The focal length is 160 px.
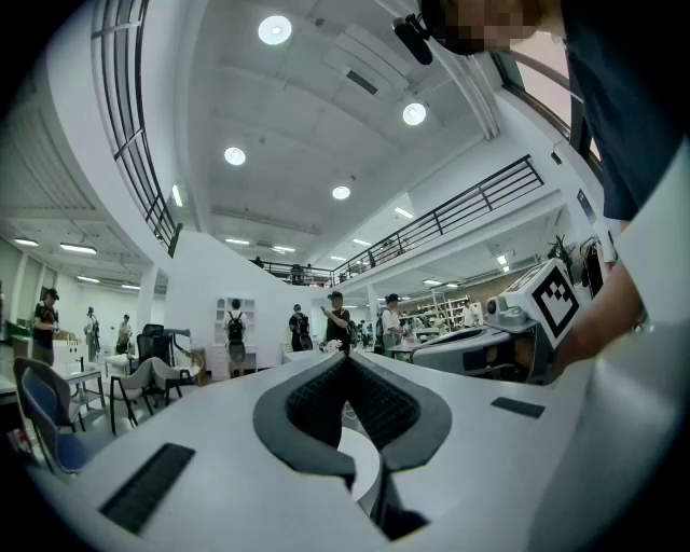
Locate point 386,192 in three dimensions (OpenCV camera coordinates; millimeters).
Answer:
(1509, -2907, 5479)

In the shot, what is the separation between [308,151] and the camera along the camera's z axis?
14.447ft

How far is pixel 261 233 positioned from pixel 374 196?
618.9 centimetres

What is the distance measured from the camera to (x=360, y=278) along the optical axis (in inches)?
240.59

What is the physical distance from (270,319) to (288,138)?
5.352m

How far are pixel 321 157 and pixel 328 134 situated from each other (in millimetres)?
856

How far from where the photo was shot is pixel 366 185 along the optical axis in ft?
19.506

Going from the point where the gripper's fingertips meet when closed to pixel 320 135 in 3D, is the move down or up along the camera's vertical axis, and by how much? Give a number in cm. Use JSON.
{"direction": "up", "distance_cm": 409.4}

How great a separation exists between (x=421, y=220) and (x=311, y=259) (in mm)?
7871

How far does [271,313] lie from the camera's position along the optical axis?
438.4 centimetres

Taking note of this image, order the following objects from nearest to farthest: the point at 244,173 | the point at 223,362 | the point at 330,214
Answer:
the point at 223,362 < the point at 244,173 < the point at 330,214

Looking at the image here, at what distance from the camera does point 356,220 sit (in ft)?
23.102

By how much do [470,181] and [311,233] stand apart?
755.1cm

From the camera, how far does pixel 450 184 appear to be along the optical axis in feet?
12.337

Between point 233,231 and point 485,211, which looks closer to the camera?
point 485,211

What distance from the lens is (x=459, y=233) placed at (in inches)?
130.46

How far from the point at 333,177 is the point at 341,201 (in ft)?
4.222

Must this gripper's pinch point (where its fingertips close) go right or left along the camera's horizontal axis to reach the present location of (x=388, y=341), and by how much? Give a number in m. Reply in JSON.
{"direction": "right", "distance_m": 0.788}

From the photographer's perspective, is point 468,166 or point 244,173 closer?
point 468,166

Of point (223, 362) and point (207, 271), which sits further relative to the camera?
point (207, 271)

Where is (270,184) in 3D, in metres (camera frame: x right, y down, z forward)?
(-2.826, -3.315, 5.426)

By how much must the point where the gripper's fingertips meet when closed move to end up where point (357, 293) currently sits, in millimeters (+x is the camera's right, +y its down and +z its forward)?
(546, 897, 7052)

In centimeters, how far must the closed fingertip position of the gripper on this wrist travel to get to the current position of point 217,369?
443.2

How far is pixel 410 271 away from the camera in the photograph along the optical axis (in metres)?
4.725

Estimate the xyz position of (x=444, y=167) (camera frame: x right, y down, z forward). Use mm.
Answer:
(2884, -3034, 3805)

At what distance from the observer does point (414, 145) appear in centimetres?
421.2

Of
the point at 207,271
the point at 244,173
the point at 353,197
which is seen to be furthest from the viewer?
the point at 353,197
